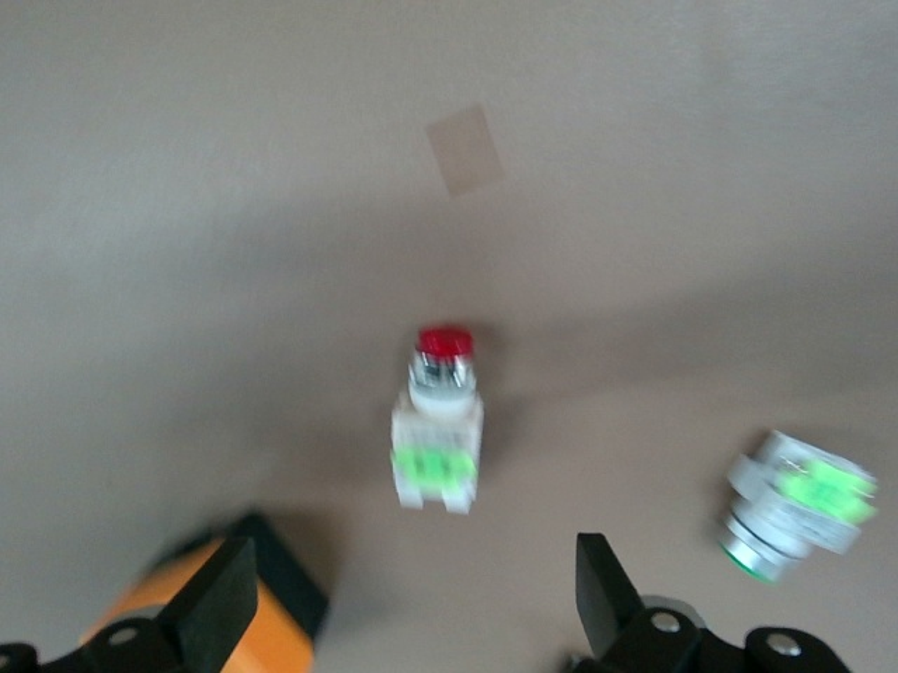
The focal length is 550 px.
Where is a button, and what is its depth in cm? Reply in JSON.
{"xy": [438, 422], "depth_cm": 23.1}
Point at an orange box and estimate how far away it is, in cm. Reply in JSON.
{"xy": [272, 637], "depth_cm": 25.6}
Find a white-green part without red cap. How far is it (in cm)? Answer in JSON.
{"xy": [793, 505], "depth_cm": 22.7}
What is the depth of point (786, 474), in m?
0.23
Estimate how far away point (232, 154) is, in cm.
22.4
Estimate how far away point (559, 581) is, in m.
0.28
